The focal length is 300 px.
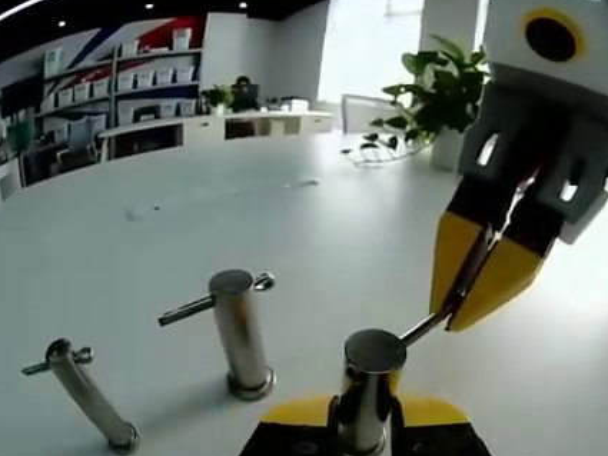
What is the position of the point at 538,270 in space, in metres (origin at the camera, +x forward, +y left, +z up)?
(0.097, -0.095, -0.015)

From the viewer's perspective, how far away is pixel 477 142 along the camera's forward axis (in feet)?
0.428

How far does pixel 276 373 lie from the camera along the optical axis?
0.155 m

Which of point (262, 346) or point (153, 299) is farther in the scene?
point (153, 299)

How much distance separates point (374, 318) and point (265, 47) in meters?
5.842

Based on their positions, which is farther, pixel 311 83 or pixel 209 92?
pixel 311 83

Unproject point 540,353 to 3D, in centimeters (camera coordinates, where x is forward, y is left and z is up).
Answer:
(15.2, -16.3, -8.6)

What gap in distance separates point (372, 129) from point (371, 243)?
1462 millimetres

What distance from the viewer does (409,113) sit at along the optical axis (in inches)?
26.09

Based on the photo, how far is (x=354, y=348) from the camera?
3.57 inches

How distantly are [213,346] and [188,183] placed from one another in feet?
1.284

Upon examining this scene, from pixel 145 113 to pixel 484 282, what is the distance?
17.224 feet

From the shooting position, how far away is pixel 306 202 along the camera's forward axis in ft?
1.356

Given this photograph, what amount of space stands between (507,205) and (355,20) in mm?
4231

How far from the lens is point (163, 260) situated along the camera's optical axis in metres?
0.265

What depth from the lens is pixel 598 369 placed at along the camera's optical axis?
0.125m

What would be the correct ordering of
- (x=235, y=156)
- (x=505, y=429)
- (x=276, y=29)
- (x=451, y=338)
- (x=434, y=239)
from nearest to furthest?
(x=505, y=429), (x=451, y=338), (x=434, y=239), (x=235, y=156), (x=276, y=29)

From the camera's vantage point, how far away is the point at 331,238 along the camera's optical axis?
0.312m

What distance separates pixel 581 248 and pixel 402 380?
41.7 centimetres

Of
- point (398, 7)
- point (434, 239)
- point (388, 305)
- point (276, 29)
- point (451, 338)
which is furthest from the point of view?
point (276, 29)

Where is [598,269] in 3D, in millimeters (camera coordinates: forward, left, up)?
(263, -393, -43)

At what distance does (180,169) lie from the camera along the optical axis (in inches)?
24.08
